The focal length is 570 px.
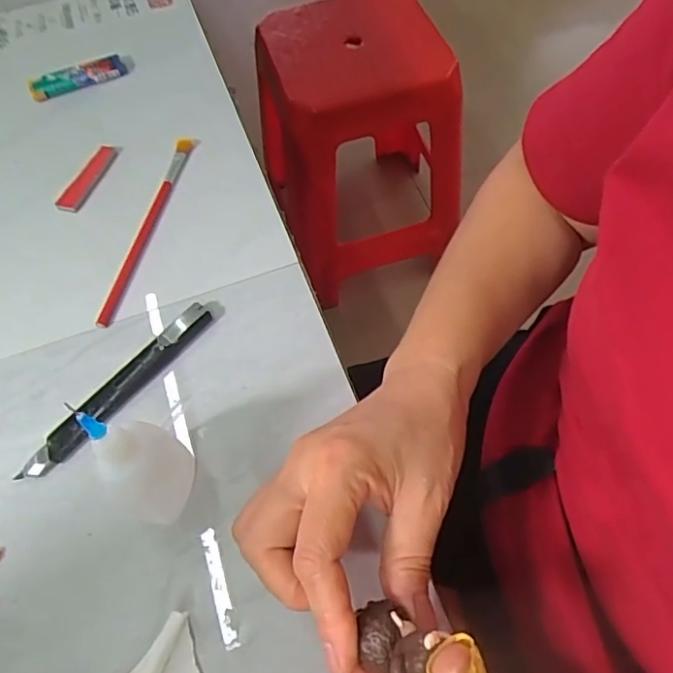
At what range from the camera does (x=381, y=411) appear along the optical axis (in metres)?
0.25

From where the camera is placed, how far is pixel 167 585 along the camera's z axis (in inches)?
11.40

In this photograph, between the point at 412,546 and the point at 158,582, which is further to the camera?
the point at 158,582

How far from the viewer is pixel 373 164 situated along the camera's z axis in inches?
56.00

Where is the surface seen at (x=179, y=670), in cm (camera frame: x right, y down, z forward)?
(-7.4, 15.7, 26.7)

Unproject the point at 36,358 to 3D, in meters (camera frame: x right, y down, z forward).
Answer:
(-0.188, 0.014, 0.355)

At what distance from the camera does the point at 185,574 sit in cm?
29.1

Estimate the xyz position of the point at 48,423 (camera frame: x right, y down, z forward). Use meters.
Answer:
(-0.168, 0.051, 0.332)

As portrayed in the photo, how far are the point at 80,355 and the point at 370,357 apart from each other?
0.98m

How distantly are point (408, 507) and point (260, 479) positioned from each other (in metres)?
0.10

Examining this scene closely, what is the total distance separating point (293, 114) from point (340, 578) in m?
0.80

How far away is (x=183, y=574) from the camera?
29.1 cm

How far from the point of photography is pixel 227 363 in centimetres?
34.6

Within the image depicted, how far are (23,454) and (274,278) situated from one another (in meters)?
0.18

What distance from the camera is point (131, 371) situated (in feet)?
1.11

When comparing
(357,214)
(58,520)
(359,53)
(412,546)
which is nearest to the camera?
(412,546)

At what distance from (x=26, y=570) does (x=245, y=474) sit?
4.80 inches

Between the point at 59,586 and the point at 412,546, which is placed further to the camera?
the point at 59,586

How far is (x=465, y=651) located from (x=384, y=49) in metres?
1.05

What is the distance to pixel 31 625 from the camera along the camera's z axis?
0.927ft

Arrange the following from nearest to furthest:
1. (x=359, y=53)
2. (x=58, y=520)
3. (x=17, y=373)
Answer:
(x=58, y=520)
(x=17, y=373)
(x=359, y=53)

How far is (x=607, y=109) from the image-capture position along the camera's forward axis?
265mm
